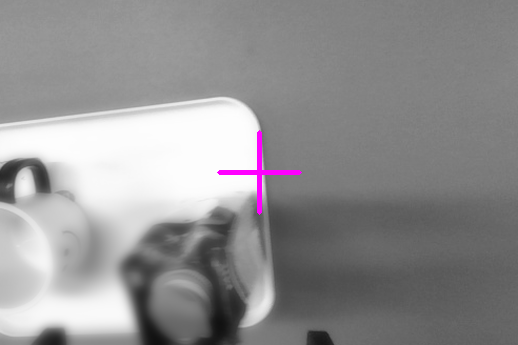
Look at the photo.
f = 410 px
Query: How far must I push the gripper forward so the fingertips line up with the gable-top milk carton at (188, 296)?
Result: 30 mm.
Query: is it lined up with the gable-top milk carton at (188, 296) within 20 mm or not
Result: Yes.
